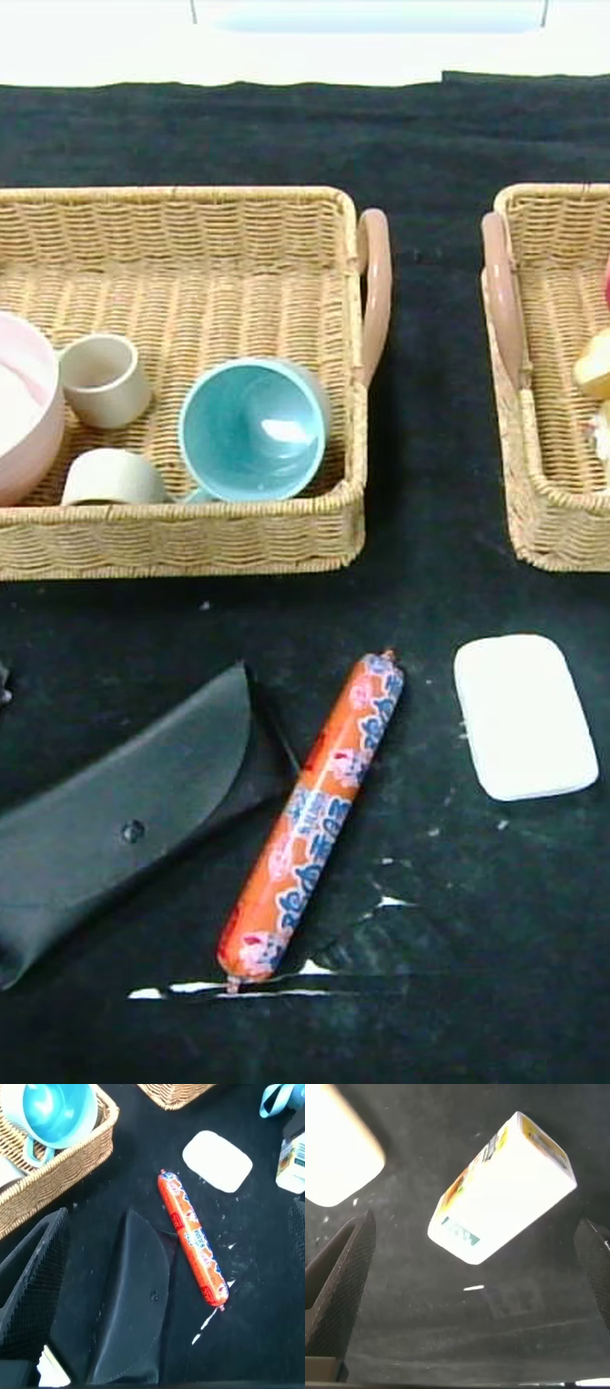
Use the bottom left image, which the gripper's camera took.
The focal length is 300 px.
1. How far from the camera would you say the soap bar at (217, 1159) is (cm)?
about 39 centimetres
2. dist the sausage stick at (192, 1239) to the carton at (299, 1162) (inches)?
about 7 inches
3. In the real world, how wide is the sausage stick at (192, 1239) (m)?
about 0.03 metres
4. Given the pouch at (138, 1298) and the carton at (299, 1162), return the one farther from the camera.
the carton
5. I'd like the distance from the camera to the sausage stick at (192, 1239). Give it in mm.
about 325 millimetres
